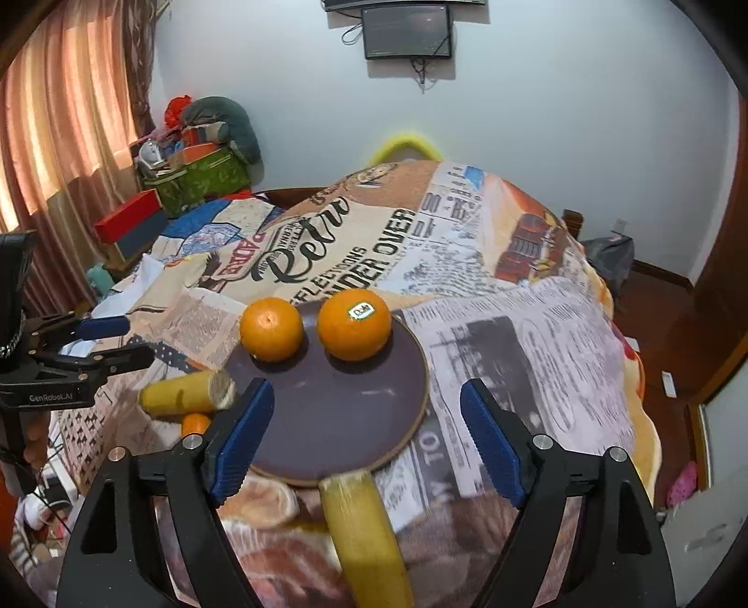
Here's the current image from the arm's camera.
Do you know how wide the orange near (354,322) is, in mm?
about 65 mm
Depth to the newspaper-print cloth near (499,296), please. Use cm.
about 33.4 cm
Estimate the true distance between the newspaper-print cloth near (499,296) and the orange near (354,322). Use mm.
about 202 mm
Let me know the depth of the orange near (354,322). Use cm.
about 23.9 cm
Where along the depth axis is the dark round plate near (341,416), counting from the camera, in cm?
about 23.0 cm
